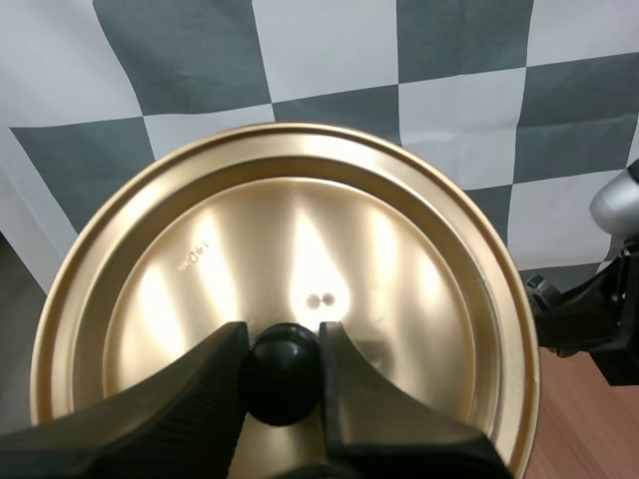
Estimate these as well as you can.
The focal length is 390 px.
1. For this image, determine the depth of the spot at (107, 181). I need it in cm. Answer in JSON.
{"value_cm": 48.2}
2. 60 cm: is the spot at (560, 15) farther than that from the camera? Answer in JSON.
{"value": false}
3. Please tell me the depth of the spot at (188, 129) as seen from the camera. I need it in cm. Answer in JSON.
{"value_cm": 46.5}
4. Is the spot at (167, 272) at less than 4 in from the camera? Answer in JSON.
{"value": false}
